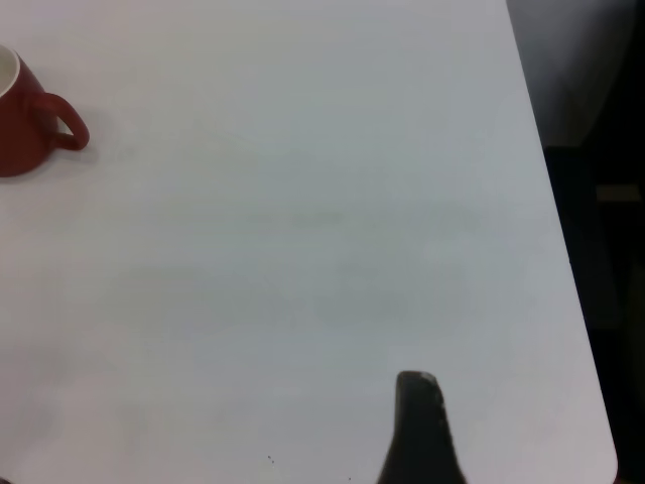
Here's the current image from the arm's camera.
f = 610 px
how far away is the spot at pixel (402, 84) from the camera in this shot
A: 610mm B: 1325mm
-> A: 610mm
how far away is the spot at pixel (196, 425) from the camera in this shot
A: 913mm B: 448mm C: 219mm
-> B: 448mm
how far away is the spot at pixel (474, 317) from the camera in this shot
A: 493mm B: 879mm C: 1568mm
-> A: 493mm
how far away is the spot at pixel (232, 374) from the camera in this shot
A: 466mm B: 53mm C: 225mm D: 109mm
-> A: 466mm
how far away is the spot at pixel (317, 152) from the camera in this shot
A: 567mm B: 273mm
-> A: 567mm
